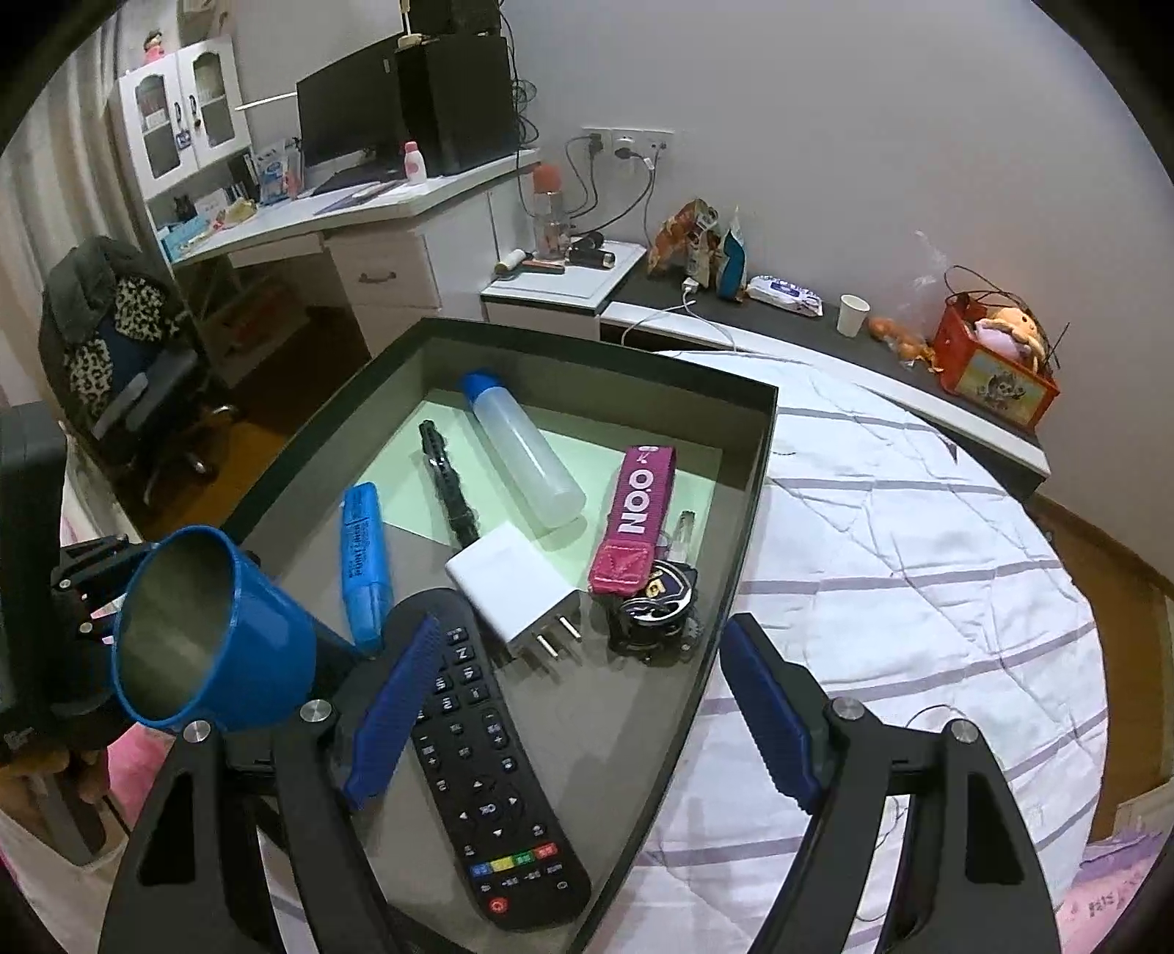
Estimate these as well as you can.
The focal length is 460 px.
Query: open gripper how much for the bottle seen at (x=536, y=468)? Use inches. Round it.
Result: 1 inch
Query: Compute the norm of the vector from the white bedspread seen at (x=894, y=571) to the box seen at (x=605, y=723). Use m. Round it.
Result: 0.18 meters
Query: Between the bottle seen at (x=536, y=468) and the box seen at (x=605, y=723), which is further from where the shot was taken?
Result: The bottle
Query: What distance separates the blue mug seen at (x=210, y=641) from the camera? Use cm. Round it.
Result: 12 centimeters
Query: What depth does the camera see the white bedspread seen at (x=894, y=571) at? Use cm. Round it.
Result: 21 centimeters
